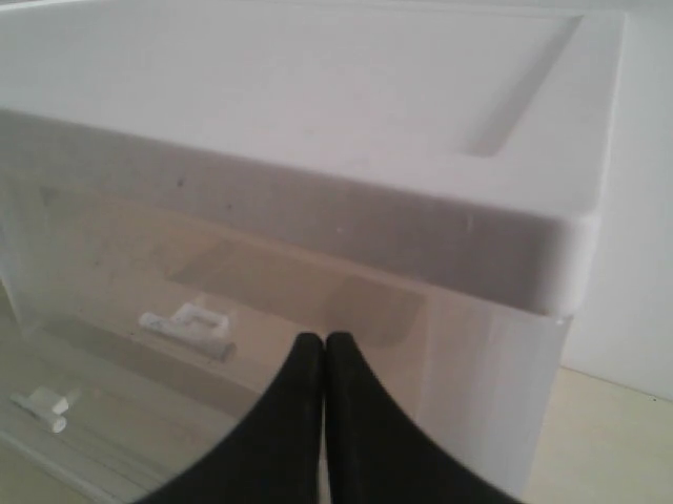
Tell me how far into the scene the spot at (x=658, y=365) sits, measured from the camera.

12.3 inches

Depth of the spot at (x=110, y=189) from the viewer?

4.6 inches

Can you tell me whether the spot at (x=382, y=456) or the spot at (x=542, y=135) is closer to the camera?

The spot at (x=382, y=456)

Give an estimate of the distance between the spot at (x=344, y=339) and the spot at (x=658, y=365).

11.1 inches

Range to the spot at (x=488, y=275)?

3.2 inches

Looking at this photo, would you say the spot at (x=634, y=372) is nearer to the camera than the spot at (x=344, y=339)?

No

